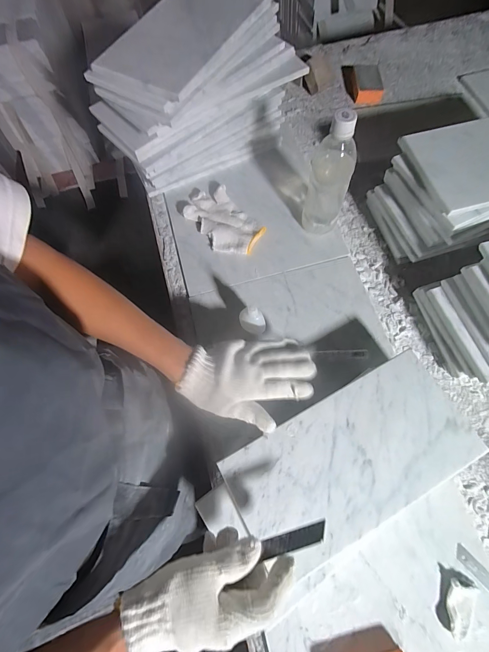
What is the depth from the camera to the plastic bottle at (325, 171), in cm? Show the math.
Opposite edges: (348, 108), (312, 233)
True size across the view ≈ 21.2 cm
Size in the image = √((348 - 312)² + (233 - 108)²) = 130 px
Focal length ≈ 310 px
Depth = focal length × true size / size in the image = 310 × 21.2 / 130 = 50.6 cm
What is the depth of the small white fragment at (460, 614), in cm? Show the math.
Opposite edges: (465, 586), (455, 640)
True size across the view ≈ 6.7 cm
Size in the image = √((465 - 455)² + (640 - 586)²) = 55 px
Depth = focal length × true size / size in the image = 310 × 6.7 / 55 = 37.8 cm
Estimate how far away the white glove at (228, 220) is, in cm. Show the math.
Opposite edges: (192, 192), (251, 251)
True size across the view ≈ 16.0 cm
Size in the image = √((251 - 192)² + (251 - 192)²) = 83 px
Depth = focal length × true size / size in the image = 310 × 16.0 / 83 = 59.8 cm
